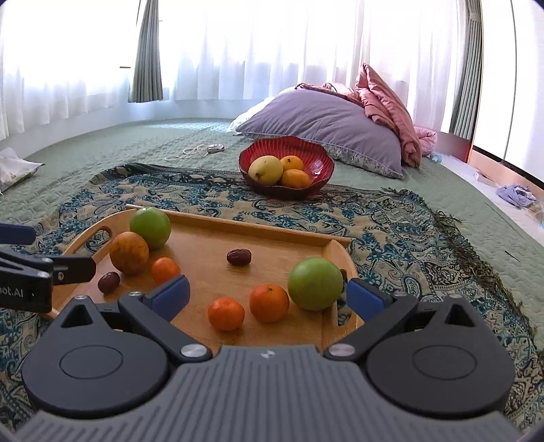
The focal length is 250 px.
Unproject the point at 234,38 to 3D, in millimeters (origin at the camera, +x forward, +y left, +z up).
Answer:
(1379, 231, 1186)

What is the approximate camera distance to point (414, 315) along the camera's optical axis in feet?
0.24

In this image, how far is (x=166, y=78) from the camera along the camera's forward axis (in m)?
1.53

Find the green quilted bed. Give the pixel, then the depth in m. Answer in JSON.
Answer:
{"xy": [102, 146], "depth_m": 0.925}

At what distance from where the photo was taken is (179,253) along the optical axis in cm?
33.2

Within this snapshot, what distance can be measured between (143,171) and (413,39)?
1737 millimetres

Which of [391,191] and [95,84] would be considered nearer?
[391,191]

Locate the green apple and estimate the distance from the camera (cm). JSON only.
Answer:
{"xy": [315, 284], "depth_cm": 24.4}

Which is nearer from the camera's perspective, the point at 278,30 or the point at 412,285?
the point at 412,285

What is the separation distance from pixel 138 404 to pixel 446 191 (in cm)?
93.6

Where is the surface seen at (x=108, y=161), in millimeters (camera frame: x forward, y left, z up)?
(728, 546, 187)

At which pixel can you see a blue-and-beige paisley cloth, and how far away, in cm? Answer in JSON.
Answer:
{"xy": [391, 231], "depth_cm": 44.1}

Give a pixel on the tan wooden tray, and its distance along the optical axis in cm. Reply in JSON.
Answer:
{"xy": [286, 243], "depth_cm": 37.7}

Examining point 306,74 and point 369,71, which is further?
point 306,74

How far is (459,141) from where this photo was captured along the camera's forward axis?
1338mm

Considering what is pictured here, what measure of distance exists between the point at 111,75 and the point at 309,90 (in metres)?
1.25

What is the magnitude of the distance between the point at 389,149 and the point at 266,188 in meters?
0.55

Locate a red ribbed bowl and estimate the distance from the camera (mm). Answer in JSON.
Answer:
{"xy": [323, 163], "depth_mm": 584}

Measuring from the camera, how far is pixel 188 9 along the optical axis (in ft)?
4.17

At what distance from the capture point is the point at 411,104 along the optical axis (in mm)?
1359

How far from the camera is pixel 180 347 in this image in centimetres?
5.7

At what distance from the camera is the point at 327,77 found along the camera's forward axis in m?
1.41
